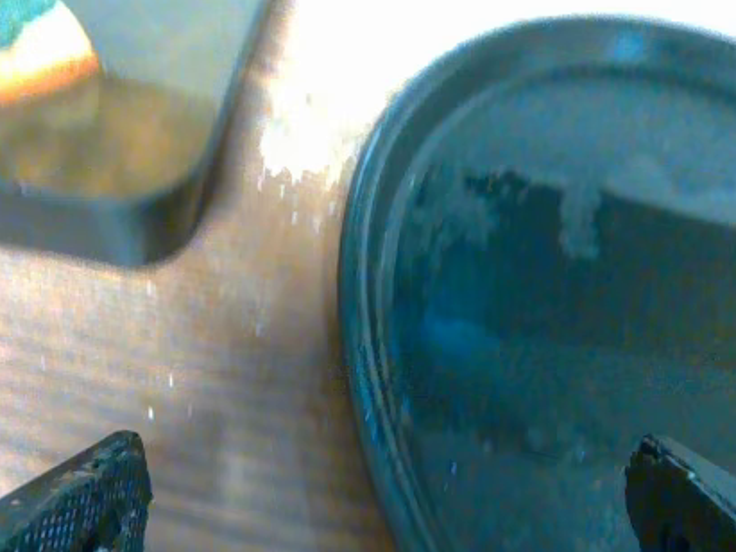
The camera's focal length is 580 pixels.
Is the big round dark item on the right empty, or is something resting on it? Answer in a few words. It looks empty
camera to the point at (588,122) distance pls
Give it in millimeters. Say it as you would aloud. Two hundred sixty-four millimetres
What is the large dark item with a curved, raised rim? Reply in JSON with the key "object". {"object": "plate or round tray"}
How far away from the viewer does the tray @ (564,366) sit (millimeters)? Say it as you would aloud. One hundred ninety-two millimetres
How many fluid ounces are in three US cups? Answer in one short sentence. Three US cups hold 24 US fluid ounces.
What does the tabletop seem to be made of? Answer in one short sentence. It seems to be made of wood, or something with a wood-look finish.
